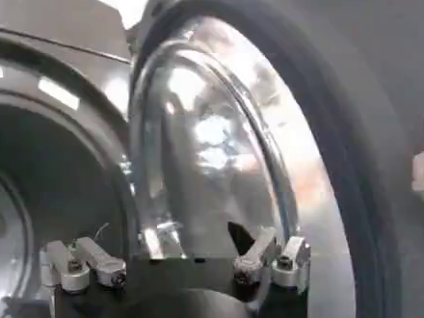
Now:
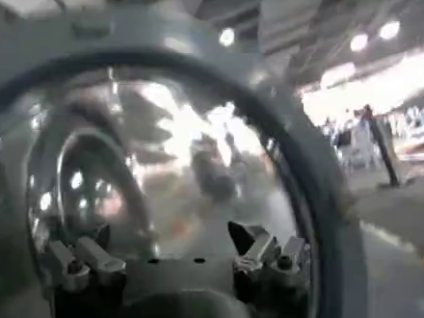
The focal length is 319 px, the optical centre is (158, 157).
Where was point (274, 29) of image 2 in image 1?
out of view
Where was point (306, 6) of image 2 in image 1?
out of view
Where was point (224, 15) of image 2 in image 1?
out of view
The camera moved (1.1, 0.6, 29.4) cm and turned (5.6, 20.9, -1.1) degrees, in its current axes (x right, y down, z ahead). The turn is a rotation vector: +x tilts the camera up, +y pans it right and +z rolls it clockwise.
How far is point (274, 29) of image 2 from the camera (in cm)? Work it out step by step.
In image 1: out of view, so can't triangulate
Depth: about 680.7 cm
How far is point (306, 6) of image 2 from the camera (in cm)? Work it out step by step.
In image 1: out of view, so can't triangulate
Depth: about 581.3 cm
